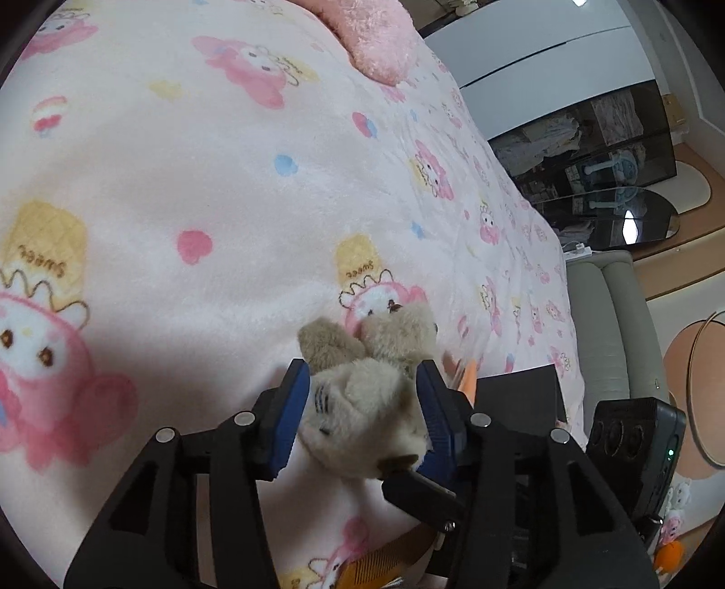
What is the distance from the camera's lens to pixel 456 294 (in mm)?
262

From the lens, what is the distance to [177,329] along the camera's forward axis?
9.1 cm

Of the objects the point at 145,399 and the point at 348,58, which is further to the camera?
the point at 348,58

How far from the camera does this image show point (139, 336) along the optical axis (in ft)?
0.256

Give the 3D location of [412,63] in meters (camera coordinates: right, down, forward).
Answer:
(0.081, -0.357, 0.313)

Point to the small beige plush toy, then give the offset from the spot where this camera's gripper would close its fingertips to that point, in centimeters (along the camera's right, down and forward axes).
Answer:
(362, 407), offset (0.1, 1.3, -1.9)

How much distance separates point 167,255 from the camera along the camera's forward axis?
0.303ft

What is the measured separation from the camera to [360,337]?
0.165 meters

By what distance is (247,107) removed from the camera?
128mm

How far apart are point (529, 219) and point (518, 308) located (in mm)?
665

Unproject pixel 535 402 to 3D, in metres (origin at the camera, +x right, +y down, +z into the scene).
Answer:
(0.180, 0.110, 0.229)

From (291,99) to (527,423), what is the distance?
13.71 inches

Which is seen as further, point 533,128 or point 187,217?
point 533,128

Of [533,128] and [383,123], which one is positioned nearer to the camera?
[383,123]

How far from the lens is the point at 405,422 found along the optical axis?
116mm

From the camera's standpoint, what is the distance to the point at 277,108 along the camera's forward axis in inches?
5.75

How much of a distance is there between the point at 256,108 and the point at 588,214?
2.319 metres

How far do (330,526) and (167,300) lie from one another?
143 millimetres
